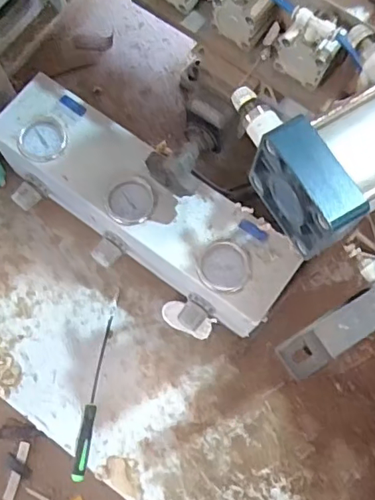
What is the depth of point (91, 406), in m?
0.649
